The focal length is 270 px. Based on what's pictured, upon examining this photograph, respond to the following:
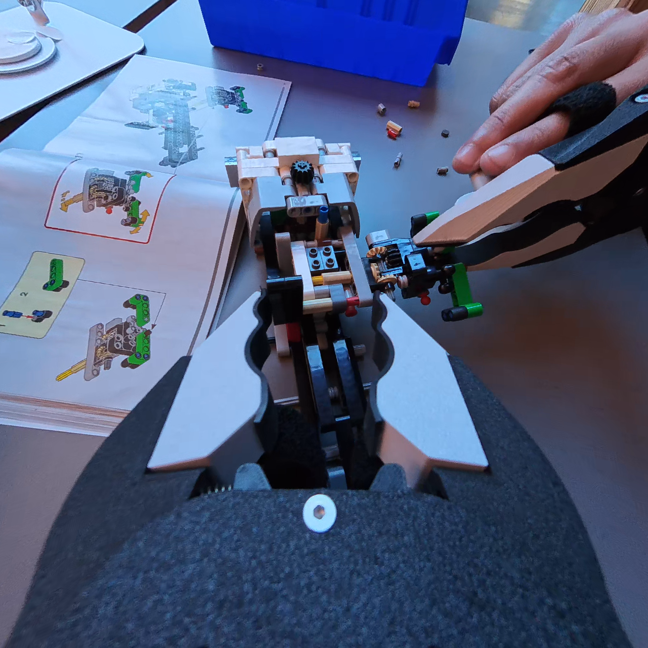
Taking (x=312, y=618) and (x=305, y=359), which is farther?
(x=305, y=359)

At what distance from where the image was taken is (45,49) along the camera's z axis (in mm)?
283

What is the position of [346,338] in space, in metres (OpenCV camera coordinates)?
(0.013, 0.008, 0.159)

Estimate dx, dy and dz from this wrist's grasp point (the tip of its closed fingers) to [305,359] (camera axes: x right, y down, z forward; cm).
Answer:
(-1.1, 3.5, 0.4)

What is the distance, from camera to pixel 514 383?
0.603 feet

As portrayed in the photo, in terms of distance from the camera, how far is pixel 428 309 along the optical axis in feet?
0.665

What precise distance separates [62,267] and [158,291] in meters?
0.066

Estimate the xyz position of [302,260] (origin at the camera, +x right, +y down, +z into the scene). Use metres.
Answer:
(-0.012, -0.034, 0.147)

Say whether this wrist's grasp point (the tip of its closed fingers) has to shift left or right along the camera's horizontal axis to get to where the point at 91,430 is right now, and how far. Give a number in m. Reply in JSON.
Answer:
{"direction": "left", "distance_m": 0.127}

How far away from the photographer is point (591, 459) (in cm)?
16.7

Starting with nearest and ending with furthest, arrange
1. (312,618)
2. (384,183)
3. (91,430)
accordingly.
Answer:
(312,618) < (91,430) < (384,183)

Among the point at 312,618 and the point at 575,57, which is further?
the point at 575,57

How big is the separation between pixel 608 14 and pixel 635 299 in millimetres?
195

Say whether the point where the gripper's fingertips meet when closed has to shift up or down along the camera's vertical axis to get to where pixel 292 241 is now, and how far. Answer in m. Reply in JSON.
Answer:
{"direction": "up", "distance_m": 0.035}

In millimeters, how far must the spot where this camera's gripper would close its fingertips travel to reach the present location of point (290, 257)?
30

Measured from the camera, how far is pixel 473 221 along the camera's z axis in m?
0.137

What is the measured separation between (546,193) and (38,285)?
0.299m

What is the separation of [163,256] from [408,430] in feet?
0.636

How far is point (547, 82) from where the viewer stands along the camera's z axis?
0.134 metres

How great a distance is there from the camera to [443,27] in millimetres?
281

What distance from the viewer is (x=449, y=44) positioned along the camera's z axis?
11.49 inches

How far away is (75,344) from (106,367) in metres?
0.026

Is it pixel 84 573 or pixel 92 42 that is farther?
pixel 92 42

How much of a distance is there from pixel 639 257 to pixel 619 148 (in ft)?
0.652

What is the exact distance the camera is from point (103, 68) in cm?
28.6

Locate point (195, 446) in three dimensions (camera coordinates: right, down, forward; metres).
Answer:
(-0.030, 0.029, 0.064)

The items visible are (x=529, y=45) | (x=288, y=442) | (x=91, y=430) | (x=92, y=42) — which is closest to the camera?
(x=288, y=442)
